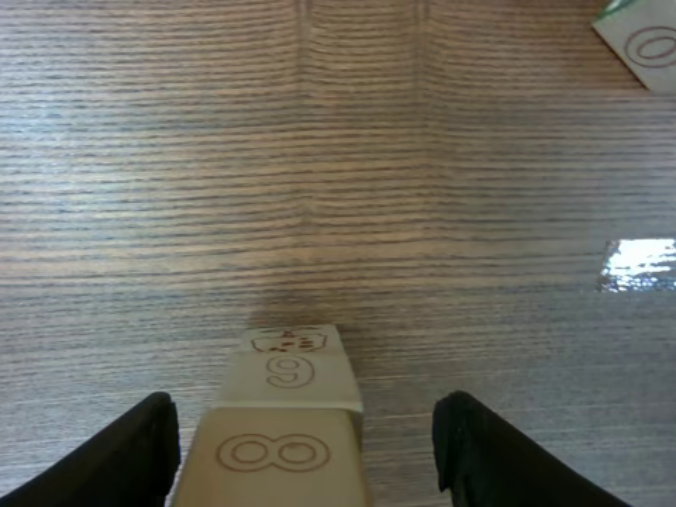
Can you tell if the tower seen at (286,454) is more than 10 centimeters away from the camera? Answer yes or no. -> No.
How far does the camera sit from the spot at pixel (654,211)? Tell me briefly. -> Around 15.8 centimeters.
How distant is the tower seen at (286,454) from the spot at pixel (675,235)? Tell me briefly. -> Just about 15.2 centimeters.
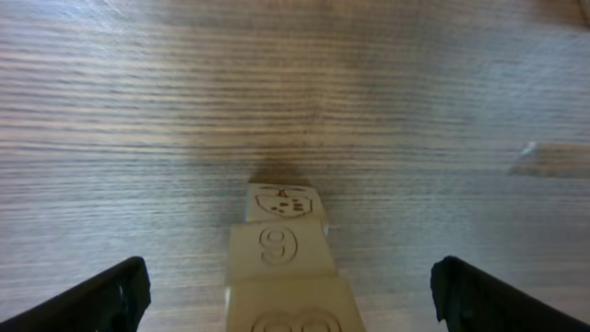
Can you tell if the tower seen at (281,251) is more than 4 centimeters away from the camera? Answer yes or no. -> Yes.
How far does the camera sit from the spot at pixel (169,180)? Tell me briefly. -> Around 12.7 centimeters.
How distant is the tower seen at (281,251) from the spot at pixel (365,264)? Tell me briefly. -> Just about 8.4 centimeters.
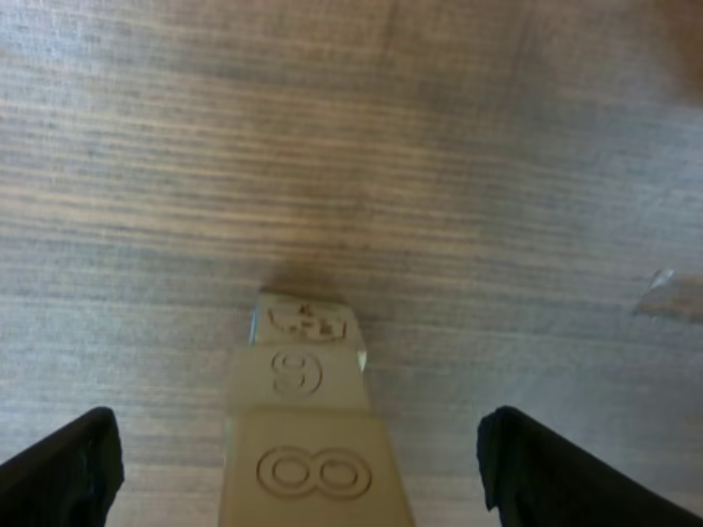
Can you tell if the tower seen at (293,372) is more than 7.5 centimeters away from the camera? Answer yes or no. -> Yes.
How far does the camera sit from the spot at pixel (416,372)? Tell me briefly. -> Around 16.6 centimeters.
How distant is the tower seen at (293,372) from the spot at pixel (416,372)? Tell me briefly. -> Just about 7.0 centimeters.
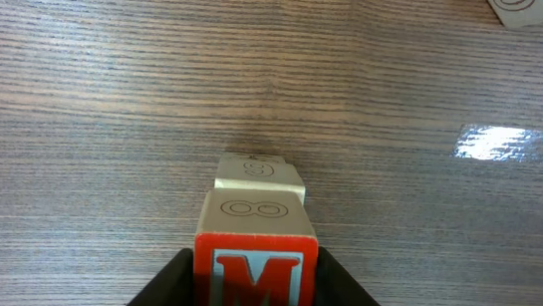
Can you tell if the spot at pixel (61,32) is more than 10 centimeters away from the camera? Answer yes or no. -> Yes.
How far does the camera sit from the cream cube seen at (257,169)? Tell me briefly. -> Around 12.7 centimeters.
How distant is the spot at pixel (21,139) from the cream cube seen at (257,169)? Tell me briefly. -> Just about 12.3 centimeters.
